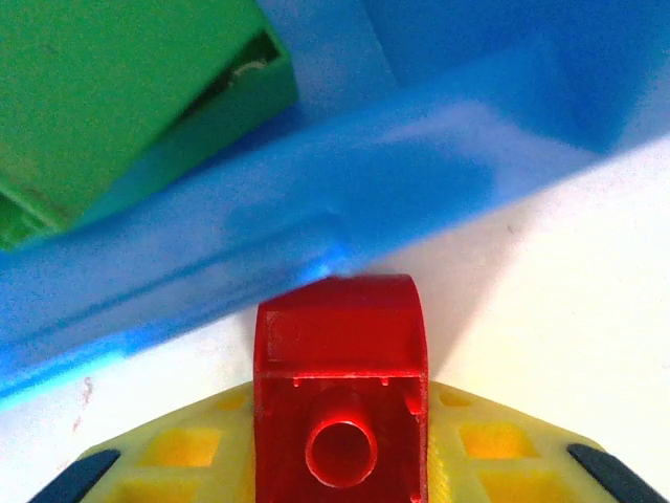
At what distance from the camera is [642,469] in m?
0.095

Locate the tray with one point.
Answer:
[262,241]

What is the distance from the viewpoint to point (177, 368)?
0.097 meters

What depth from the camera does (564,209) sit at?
0.313 ft

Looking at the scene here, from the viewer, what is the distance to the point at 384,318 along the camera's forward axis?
7.5 centimetres

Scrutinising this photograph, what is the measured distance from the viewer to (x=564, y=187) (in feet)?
0.313

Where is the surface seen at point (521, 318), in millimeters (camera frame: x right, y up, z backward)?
(43, -16, -95)

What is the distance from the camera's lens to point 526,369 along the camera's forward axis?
9.5cm

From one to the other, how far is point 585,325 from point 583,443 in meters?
0.039

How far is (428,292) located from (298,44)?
6.4cm

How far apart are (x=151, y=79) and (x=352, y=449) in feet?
0.216

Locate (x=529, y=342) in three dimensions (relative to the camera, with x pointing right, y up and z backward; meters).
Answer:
(0.045, -0.021, -0.095)

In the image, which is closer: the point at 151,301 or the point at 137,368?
the point at 151,301

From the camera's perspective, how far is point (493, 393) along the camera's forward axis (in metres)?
0.095

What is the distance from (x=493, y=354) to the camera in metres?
0.095

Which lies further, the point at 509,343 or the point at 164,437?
the point at 509,343
